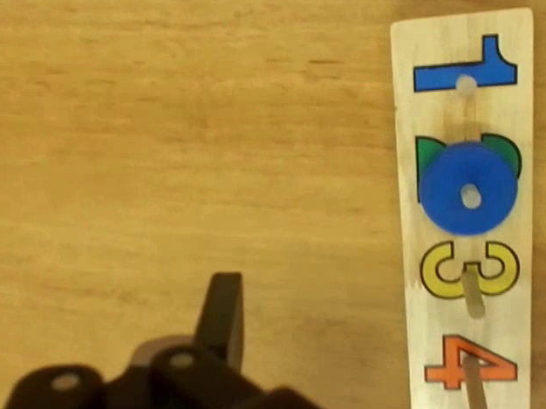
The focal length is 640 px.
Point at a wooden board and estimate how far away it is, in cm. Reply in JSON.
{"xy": [462, 57], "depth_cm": 25.1}
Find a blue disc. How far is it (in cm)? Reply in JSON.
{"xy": [466, 163], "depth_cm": 25.5}
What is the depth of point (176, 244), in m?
0.301
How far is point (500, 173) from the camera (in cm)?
25.4
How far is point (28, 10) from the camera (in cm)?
27.5
